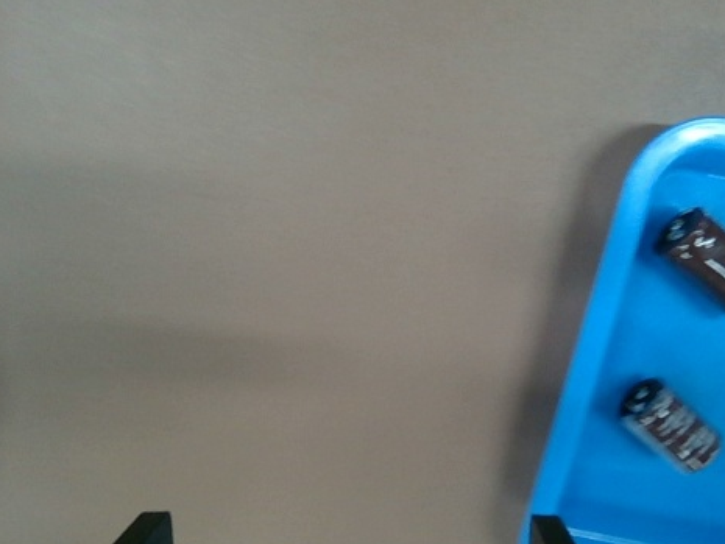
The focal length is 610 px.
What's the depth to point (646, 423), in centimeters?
Approximately 30.0 cm
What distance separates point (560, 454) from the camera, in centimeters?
Approximately 30.4 cm
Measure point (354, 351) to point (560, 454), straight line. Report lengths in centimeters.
Approximately 12.3 cm
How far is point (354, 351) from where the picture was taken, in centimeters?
Approximately 33.6 cm
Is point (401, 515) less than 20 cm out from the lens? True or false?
False
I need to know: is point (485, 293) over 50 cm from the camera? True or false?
False
